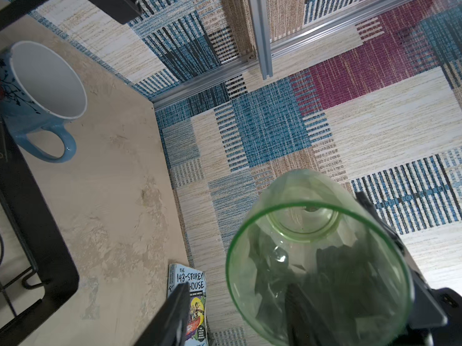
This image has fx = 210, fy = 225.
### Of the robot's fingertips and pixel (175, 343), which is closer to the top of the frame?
The robot's fingertips are closer to the top edge than pixel (175, 343).

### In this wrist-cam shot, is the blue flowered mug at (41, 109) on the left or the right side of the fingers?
left

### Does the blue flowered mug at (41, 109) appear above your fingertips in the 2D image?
Yes.

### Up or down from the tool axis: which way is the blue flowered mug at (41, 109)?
The gripper should go up.

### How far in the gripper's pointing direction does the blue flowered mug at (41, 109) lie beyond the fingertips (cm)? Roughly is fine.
16 centimetres from the fingertips.

